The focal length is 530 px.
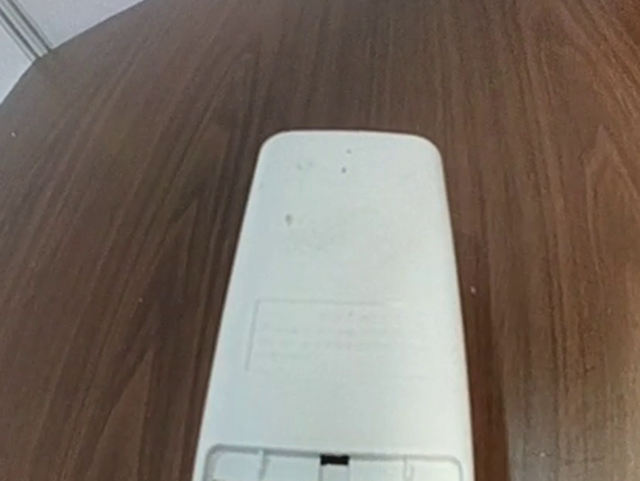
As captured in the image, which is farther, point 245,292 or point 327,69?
point 327,69

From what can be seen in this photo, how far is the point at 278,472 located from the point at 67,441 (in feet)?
0.49

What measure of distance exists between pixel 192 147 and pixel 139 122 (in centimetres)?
8.2

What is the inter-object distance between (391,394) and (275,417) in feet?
0.08

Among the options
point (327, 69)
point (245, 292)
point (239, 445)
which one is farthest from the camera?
point (327, 69)

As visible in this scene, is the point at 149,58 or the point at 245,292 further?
the point at 149,58

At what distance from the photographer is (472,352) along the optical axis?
0.501 feet

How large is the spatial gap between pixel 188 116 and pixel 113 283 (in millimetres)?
126

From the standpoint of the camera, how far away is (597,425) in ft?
0.41

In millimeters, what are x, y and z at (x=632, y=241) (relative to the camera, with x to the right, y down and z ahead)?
(104, -2, 154)

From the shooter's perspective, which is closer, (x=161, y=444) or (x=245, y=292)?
(x=245, y=292)

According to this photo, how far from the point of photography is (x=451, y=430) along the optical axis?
9.3 cm

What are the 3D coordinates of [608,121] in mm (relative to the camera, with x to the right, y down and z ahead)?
(116, -51, 190)

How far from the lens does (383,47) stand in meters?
0.28

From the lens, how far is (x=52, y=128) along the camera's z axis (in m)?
0.42

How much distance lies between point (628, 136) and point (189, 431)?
0.658ft

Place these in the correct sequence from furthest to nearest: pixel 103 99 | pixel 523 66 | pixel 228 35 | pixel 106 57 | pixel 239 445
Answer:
pixel 106 57
pixel 103 99
pixel 228 35
pixel 523 66
pixel 239 445

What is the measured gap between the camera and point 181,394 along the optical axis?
0.606 feet

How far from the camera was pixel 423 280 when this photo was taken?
11.7 centimetres

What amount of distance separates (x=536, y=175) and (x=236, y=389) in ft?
0.46

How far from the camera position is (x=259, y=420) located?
0.318ft

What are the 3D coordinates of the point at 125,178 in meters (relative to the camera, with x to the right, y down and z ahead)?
(-0.117, -0.039, 0.303)

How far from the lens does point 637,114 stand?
0.19 meters
